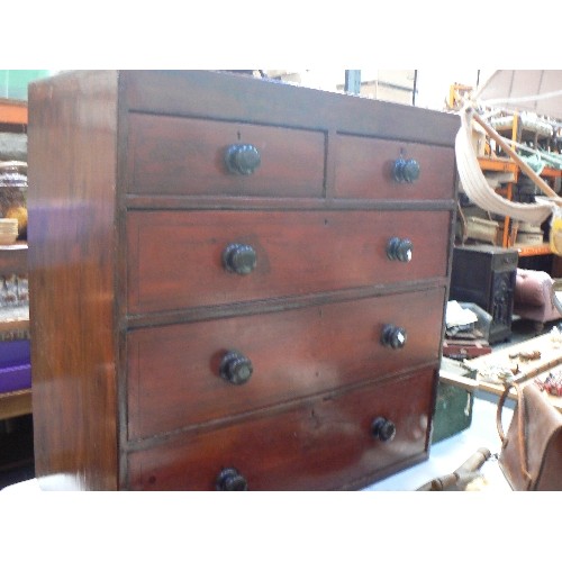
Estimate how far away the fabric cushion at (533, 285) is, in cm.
368.2
